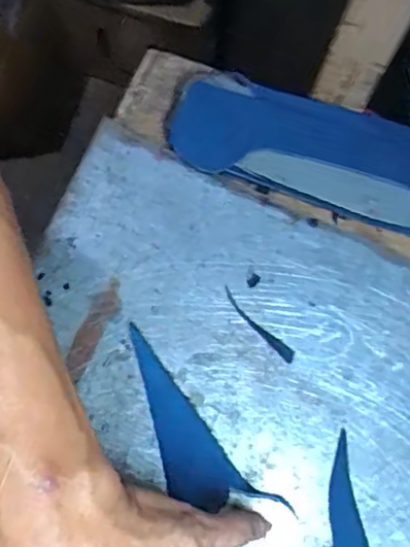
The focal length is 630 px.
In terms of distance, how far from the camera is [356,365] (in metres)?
0.40

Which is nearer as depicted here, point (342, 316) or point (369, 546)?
point (369, 546)

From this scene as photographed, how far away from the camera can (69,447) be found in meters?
0.26

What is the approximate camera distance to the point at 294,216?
1.379ft

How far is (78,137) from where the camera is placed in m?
1.59

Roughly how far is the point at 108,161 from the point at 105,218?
41 millimetres

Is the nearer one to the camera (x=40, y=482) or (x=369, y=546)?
(x=40, y=482)

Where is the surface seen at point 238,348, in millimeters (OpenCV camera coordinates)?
(21, 47, 396)

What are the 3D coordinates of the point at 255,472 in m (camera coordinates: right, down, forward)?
(0.030, 0.119, 0.376)

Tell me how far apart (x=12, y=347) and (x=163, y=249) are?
17.1 centimetres

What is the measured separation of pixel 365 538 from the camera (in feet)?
1.22

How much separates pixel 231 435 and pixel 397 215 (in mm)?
184

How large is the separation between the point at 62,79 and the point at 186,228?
1206 mm

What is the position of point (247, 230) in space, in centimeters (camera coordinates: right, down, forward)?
(2.8, -2.9, 41.5)

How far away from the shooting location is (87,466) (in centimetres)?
26.1

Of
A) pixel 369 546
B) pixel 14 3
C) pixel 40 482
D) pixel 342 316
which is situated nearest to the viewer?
pixel 40 482

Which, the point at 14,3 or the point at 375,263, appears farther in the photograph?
the point at 14,3

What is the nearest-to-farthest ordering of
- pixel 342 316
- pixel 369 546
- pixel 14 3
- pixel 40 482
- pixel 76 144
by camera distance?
pixel 40 482, pixel 369 546, pixel 342 316, pixel 14 3, pixel 76 144

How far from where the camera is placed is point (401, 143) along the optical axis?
42.5cm

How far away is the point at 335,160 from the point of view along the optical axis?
43.7cm

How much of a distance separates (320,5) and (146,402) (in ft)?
2.85

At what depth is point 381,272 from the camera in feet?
1.37
